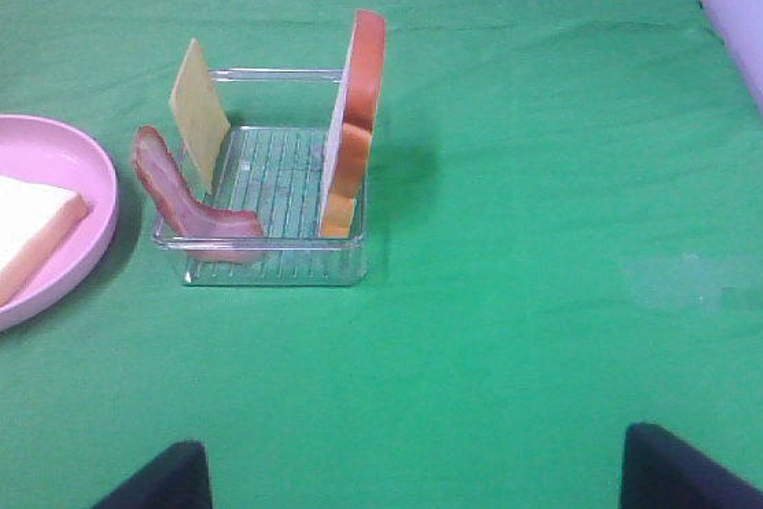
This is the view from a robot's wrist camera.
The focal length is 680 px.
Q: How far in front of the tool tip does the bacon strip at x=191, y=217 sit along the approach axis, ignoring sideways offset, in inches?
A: 14.1 in.
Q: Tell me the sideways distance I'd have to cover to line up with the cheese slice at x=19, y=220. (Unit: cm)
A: 25.0 cm left.
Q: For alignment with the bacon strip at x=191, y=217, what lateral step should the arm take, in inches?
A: 5.4 in left.
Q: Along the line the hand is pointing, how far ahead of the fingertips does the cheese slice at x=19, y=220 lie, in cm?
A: 35.4 cm.
